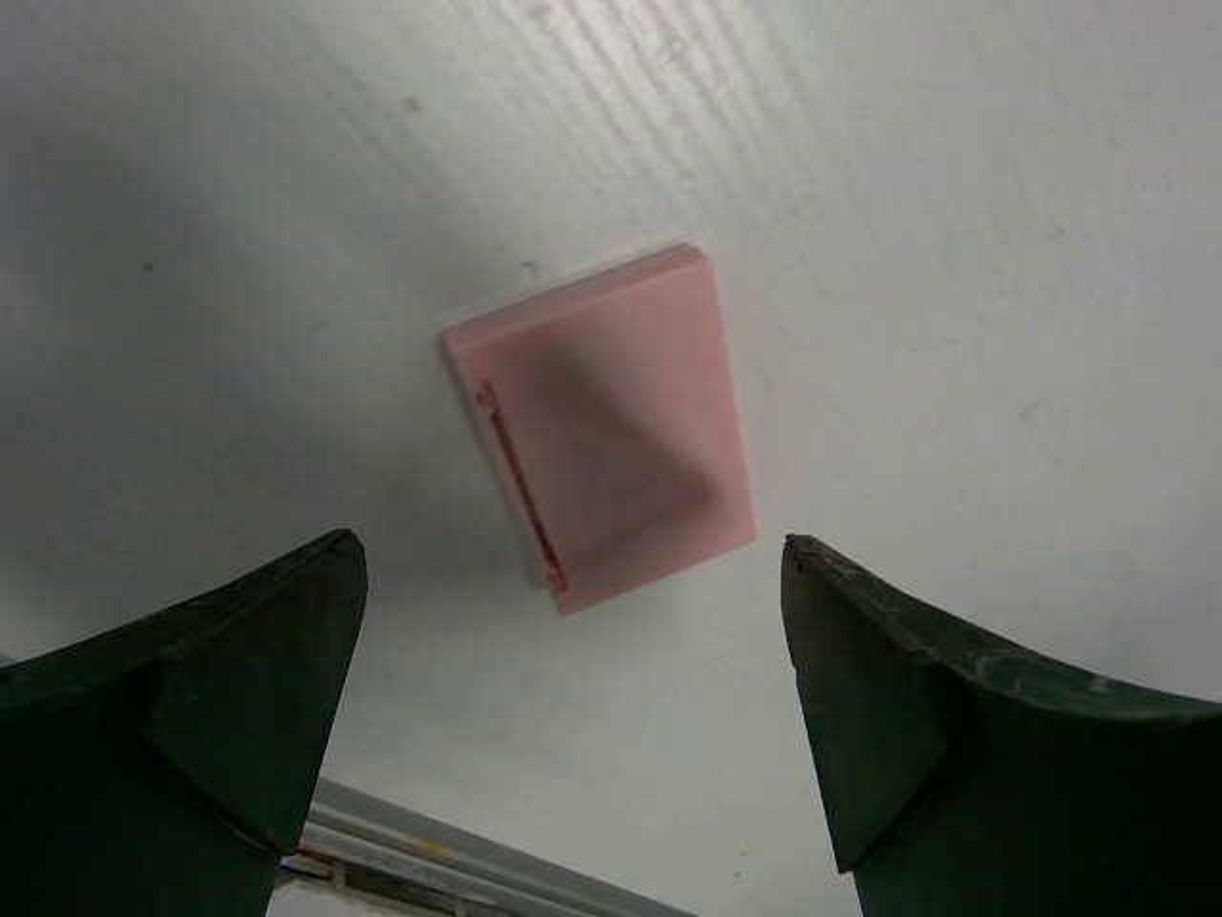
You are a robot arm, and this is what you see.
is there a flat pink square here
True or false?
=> true
